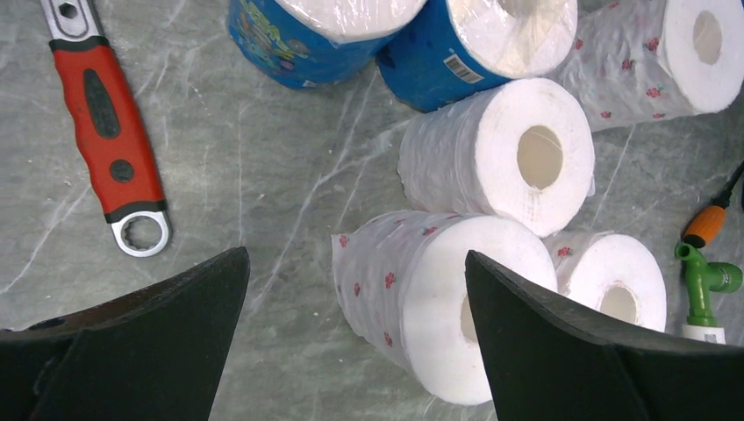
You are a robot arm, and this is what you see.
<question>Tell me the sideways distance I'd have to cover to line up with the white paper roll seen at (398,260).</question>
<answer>right 0.8 in</answer>
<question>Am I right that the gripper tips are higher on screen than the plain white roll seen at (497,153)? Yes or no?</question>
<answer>no</answer>
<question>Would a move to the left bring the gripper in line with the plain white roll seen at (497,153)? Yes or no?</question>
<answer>no</answer>
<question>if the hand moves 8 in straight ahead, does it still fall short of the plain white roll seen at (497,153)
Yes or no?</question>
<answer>no</answer>
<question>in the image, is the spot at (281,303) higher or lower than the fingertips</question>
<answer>lower</answer>
